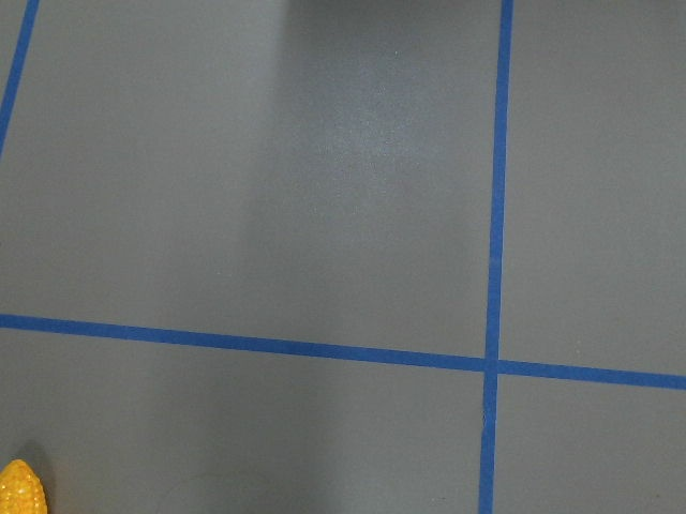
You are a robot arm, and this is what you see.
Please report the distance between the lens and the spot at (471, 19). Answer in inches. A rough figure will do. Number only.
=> 16
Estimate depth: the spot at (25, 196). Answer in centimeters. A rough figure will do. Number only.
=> 38
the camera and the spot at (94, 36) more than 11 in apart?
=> Yes
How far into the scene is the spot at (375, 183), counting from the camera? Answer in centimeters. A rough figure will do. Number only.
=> 39
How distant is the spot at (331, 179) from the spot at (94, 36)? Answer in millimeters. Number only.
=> 232
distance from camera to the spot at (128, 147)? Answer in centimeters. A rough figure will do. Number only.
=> 39
